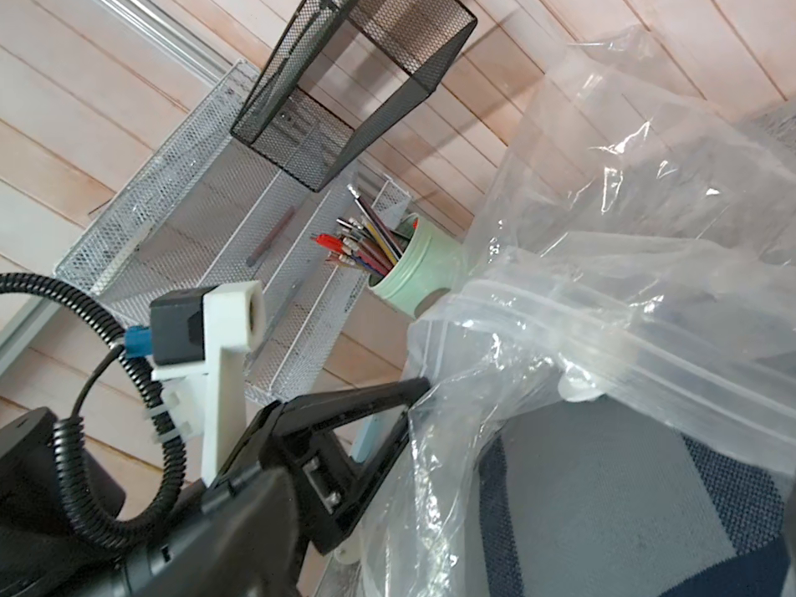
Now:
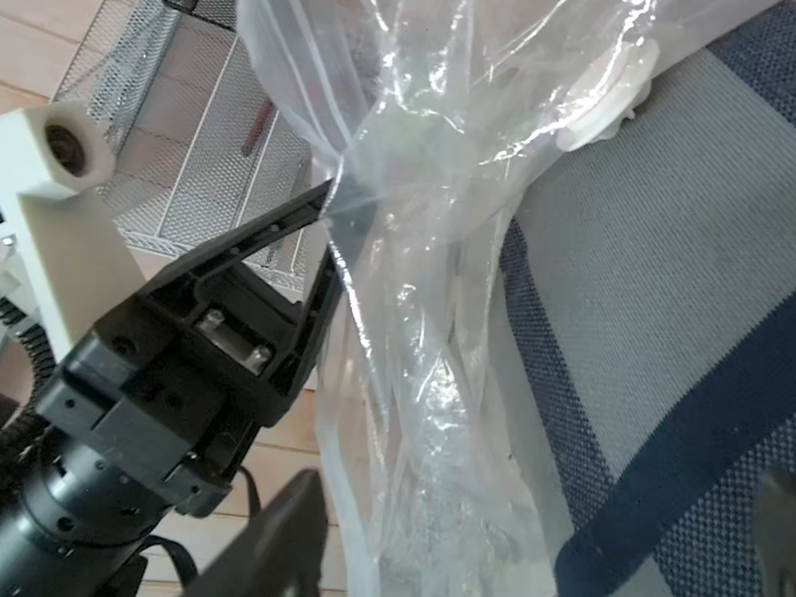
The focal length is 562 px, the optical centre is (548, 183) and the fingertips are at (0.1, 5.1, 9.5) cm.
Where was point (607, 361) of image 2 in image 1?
[553, 588]
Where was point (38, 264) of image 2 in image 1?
[215, 398]
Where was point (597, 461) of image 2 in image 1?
out of view
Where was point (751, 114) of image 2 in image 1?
[675, 448]
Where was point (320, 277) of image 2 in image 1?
[387, 447]
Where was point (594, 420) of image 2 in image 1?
out of view
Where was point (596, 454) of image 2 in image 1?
out of view
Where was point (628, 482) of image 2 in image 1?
out of view
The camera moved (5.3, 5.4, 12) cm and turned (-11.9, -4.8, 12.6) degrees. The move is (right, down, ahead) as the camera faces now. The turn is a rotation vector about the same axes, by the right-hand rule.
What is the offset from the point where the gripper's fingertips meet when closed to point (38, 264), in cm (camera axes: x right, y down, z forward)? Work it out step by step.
In image 1: (215, 398)
Lens distortion: small
With the camera's turn undone = (215, 398) rotated by (11.9, 4.8, -12.6) degrees = (330, 322)
Shift in x = 330 - 38 = 292 px
Pixels from centre = 330 - 548 = -218 px
Depth = (focal length * move right - pixels from centre * move ahead) / shift = (562 * 5.3 - (-218) * 12) / 292 = (2978.6 - (-2616)) / 292 = 5594.6 / 292 = 19.2 cm
Right of the camera ≈ -17.4 cm
Down from the camera ≈ 2.6 cm
Offset = (right, down, depth) - fingertips = (-17.4, 2.6, 19.2) - (0.1, 5.1, 9.5) = (-17.5, -2.5, 9.7) cm
Between the fingers? no
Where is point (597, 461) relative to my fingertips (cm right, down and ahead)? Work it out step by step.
In image 1: out of view, so can't triangulate
Depth ≈ 20.9 cm
Right of the camera ≈ 1.9 cm
Down from the camera ≈ 9.7 cm
Offset = (right, down, depth) - fingertips = (1.9, 9.7, 20.9) - (0.1, 5.1, 9.5) = (1.8, 4.6, 11.4) cm
Between the fingers? no
